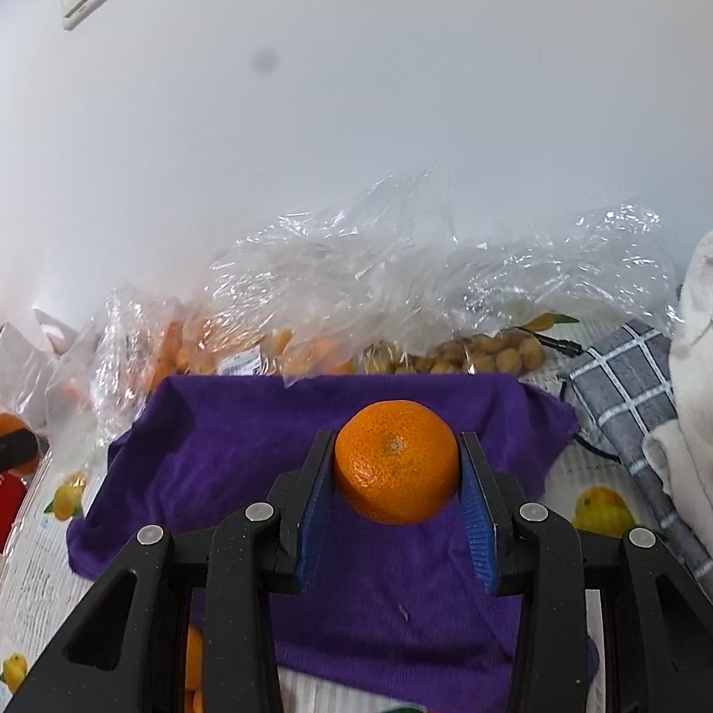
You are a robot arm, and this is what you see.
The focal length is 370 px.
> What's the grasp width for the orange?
0.036 metres
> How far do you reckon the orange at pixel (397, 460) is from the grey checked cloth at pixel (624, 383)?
0.210 metres
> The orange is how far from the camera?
0.098 metres
